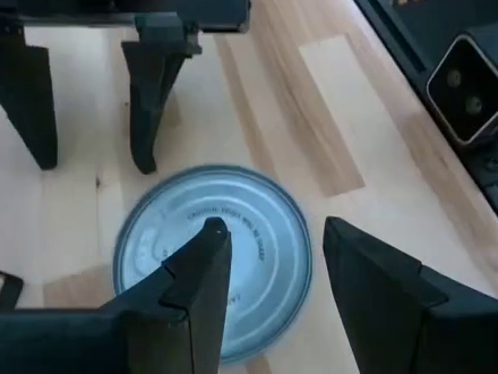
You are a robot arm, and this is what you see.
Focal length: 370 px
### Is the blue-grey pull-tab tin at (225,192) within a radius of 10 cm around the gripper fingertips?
yes

